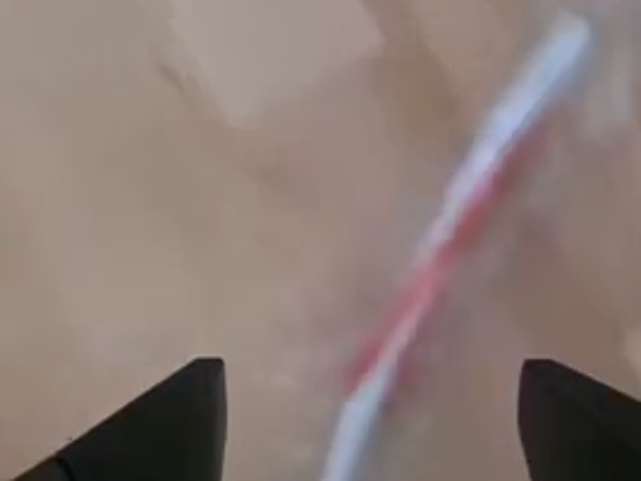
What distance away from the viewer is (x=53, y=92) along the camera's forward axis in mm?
174

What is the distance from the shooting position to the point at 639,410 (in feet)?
0.282

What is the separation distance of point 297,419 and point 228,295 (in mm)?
29

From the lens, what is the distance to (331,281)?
0.516ft

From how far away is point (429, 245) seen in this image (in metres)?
0.157

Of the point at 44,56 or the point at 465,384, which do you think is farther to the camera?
the point at 44,56

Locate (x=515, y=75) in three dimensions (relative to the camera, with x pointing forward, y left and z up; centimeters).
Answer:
(16.3, -4.1, 3.4)

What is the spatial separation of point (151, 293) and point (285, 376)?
33 mm

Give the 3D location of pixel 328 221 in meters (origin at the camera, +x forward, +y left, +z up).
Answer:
(0.160, -0.002, 0.004)

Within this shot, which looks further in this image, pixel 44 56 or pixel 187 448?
pixel 44 56

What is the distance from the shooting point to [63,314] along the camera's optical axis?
0.161m

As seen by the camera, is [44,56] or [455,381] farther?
[44,56]

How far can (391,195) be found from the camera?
0.160 meters

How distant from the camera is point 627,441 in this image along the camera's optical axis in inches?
3.05

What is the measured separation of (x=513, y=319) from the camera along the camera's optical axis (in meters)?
0.152

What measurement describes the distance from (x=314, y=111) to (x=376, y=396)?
61 mm

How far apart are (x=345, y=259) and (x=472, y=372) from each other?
0.110 ft

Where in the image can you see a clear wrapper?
(376, 374)
